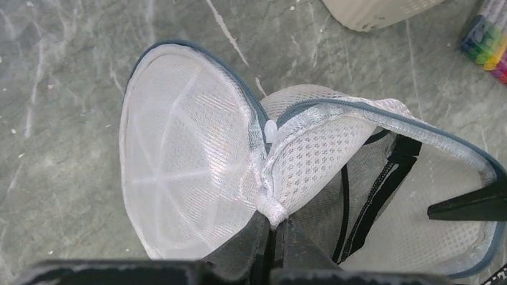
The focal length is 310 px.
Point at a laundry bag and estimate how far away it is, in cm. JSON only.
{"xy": [316, 156], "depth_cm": 13.6}
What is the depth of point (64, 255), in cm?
25.8
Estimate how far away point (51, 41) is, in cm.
25.8
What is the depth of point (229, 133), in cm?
14.2
